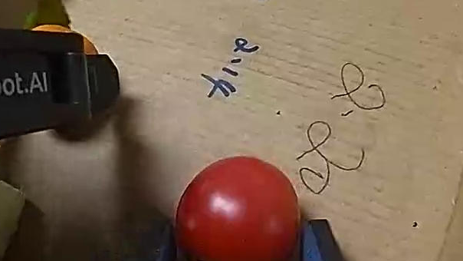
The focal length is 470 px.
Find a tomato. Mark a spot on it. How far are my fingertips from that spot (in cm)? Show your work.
Where the fingertips would meet: at (238, 241), depth ≈ 12.9 cm
Tomato: at (236, 218), depth ≈ 10.8 cm
Forward = object depth - fingertip depth = 10.8 - 12.9 = -2.1 cm
Right of the fingertips ≈ -0.1 cm
Down from the fingertips ≈ -1.2 cm
Straight-line distance = √(forward² + right² + down²) = √((-2.1)² + (-0.1)² + (-1.2)²) = 2.4 cm
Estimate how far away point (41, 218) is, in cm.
15.1
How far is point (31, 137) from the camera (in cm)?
17.1
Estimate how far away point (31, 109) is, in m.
0.079
